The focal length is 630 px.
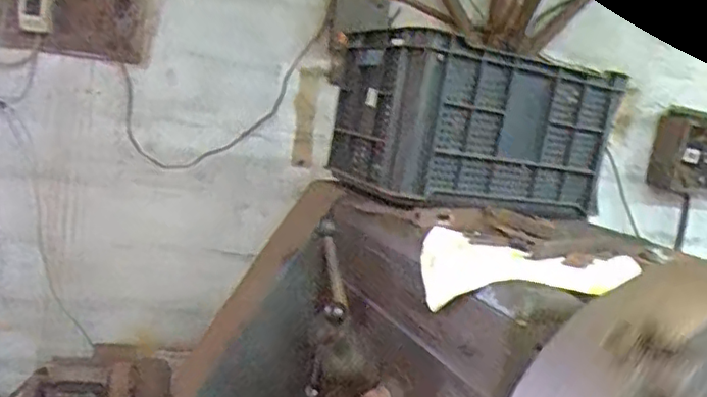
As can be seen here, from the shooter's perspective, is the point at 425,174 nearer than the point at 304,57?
Yes

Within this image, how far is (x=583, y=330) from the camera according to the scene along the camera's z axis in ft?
2.027

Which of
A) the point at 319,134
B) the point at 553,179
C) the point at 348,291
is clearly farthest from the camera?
the point at 319,134

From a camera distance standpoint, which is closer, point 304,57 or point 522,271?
point 522,271

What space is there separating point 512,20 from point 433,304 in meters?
1.434

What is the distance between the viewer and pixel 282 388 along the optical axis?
112.8 centimetres

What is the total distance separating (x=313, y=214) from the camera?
133.1cm

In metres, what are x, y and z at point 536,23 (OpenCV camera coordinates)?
(0.599, -0.572, 2.068)

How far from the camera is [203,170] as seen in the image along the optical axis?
6.162 ft

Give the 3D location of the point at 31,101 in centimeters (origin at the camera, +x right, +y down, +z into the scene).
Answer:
(-112.6, -33.8, 220.5)

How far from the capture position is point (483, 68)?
113.1 cm

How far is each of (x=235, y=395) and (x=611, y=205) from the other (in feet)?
5.450

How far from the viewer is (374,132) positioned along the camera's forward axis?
1217 mm

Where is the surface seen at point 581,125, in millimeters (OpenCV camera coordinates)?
(447, -144, 1241)

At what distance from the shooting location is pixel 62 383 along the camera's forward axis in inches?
55.97

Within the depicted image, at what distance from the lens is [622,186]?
2283 millimetres

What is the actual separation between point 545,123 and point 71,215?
1537 millimetres

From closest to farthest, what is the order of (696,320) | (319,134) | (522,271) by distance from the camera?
1. (696,320)
2. (522,271)
3. (319,134)

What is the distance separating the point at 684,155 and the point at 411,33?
155.3 centimetres

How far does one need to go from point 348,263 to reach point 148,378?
2.337 feet

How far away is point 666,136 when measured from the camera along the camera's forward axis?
2236 millimetres

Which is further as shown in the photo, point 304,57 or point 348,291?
point 304,57

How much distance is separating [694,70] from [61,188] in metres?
2.206
